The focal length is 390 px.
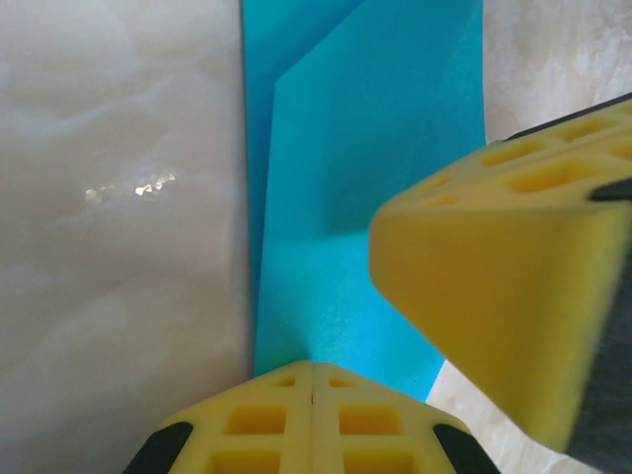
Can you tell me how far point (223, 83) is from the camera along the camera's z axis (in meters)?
0.07

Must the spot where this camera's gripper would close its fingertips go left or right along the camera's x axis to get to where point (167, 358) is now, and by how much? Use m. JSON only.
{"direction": "left", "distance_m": 0.028}

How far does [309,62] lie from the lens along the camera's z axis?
8.4 cm

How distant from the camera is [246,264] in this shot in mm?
83

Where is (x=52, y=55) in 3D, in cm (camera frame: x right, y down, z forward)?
(-3.9, -2.8, 5.8)

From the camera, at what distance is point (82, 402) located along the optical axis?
6.5cm

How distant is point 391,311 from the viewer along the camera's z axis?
4.44 inches

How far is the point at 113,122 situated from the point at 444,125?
93mm

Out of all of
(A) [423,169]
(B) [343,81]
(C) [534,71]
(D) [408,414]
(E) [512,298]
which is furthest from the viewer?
(C) [534,71]

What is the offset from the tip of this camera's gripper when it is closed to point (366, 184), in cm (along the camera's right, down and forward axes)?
(1.4, -4.9, 0.6)

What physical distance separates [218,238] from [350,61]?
52mm

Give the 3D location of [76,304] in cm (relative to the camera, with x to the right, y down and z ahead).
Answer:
(-3.8, 1.1, 6.3)

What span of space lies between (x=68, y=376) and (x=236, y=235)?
3.8cm

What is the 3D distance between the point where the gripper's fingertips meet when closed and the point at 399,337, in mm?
34

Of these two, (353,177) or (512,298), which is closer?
(512,298)

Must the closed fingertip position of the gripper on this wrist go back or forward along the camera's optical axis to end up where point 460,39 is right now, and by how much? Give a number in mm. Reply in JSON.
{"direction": "forward", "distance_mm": 25}

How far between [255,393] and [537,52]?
0.573 ft

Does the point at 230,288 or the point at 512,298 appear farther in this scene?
the point at 230,288

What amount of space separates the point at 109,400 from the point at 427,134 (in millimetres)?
102

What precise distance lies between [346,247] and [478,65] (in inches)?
3.20

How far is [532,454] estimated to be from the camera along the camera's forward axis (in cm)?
20.4

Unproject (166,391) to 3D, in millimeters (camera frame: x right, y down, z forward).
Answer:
(-28, 29, 74)

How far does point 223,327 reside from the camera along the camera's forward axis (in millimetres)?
81

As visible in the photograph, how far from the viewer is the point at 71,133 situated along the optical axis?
61 millimetres

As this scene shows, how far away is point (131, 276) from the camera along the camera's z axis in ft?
0.22

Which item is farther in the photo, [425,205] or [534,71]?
[534,71]

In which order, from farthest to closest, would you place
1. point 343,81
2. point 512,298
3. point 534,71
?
point 534,71, point 343,81, point 512,298
